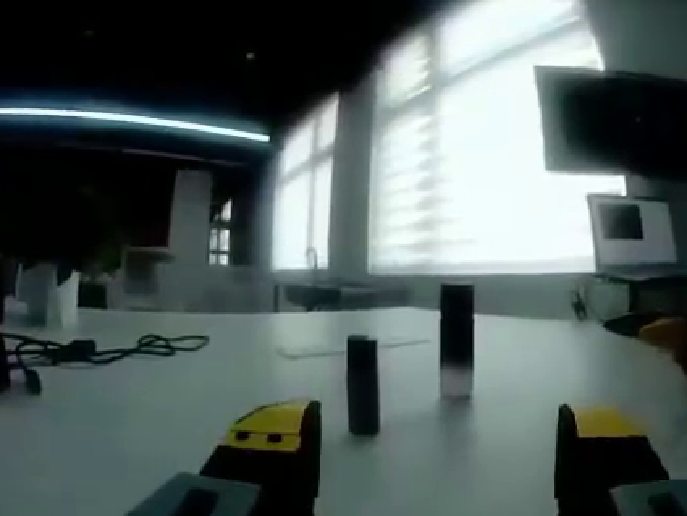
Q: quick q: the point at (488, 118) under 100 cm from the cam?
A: no
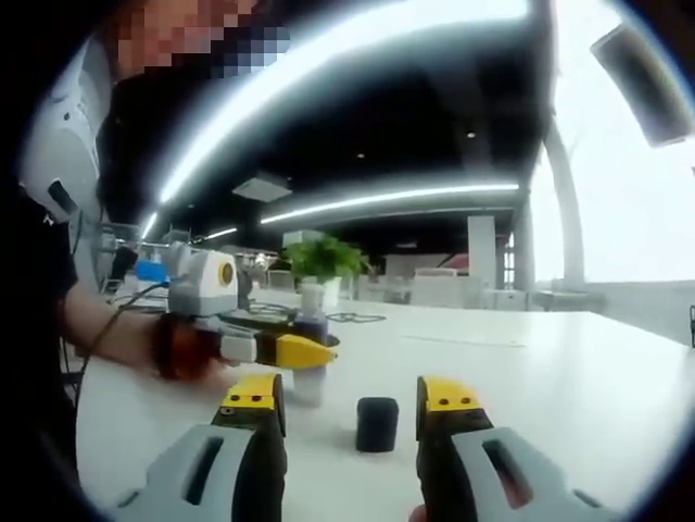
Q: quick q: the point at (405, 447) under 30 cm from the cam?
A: yes
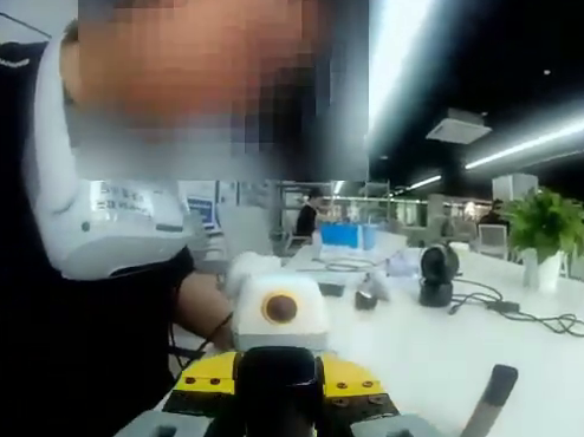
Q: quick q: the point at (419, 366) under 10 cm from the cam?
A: no
